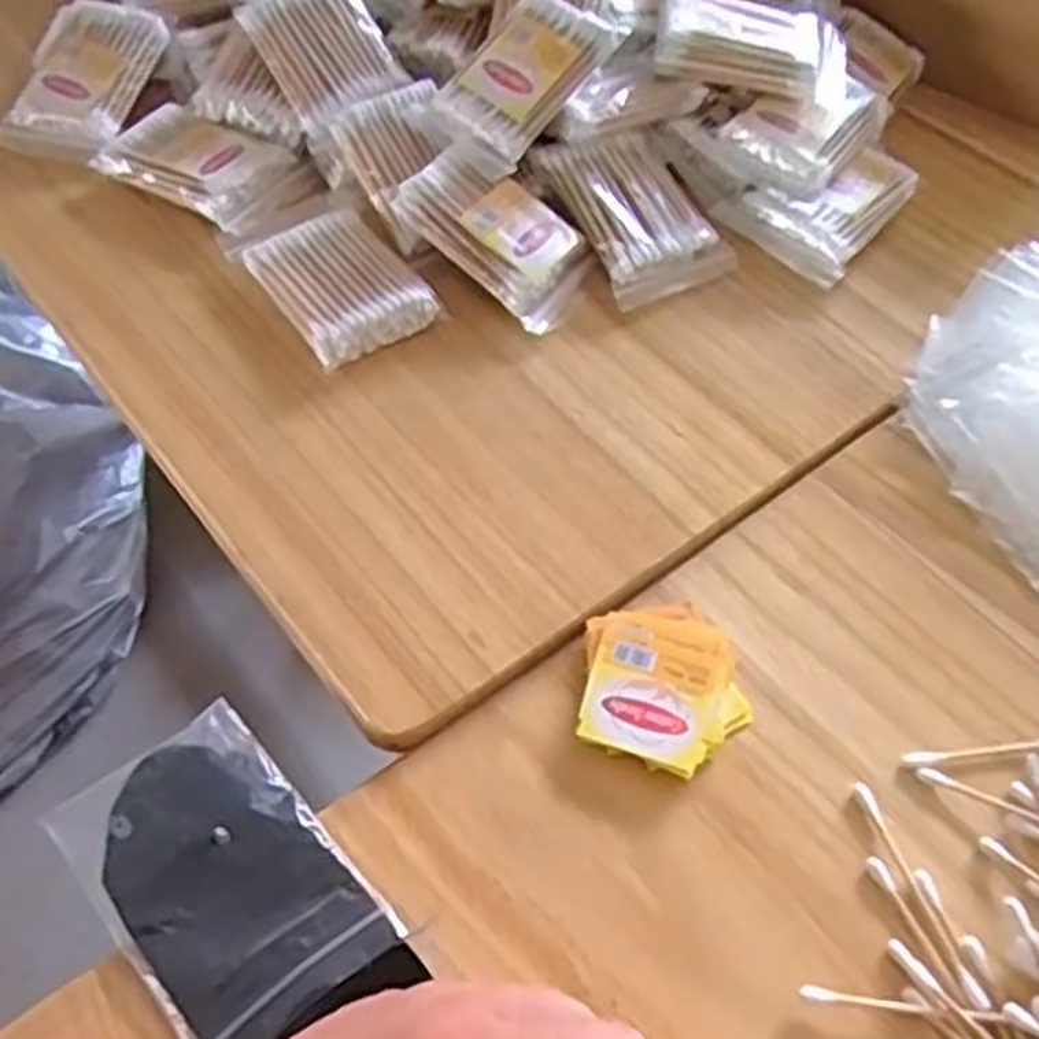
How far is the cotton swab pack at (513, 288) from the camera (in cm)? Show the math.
Edge pixels: (418, 171), (569, 306)
Real span ≈ 8.8 cm
Span in the image = √((569 − 418)² + (306 − 171)²) = 203 px
Focal length ≈ 1070 px
Distance from the camera = focal length × real span ÷ span in the image = 1070 × 8.8 ÷ 203 = 46.4 cm
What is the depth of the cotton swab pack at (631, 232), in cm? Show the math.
Edge pixels: (529, 153), (734, 269)
Real span ≈ 10.7 cm
Span in the image = √((734 − 529)² + (269 − 153)²) = 236 px
Distance from the camera = focal length × real span ÷ span in the image = 1070 × 10.7 ÷ 236 = 48.5 cm
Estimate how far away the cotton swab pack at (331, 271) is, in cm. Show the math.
Edge pixels: (277, 211), (393, 343)
Real span ≈ 7.7 cm
Span in the image = √((393 − 277)² + (343 − 211)²) = 176 px
Distance from the camera = focal length × real span ÷ span in the image = 1070 × 7.7 ÷ 176 = 46.8 cm
